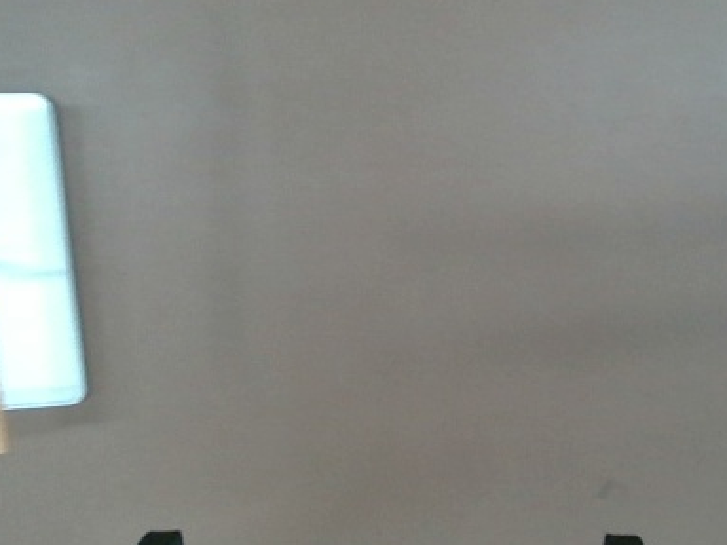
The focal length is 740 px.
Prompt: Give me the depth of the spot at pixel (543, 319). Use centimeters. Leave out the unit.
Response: 63.0

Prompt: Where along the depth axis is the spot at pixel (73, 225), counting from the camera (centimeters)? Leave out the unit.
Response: 59.3

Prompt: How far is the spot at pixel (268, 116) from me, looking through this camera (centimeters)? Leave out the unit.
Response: 59.2

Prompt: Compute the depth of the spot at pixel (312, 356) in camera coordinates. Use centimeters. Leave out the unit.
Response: 62.0

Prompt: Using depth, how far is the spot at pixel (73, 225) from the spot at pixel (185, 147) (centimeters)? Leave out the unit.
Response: 10.5

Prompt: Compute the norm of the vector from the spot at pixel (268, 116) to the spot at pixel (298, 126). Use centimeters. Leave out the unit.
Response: 2.4

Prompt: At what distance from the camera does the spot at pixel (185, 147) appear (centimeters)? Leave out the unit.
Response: 59.1

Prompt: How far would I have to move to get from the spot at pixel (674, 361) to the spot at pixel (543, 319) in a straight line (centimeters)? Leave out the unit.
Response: 13.4

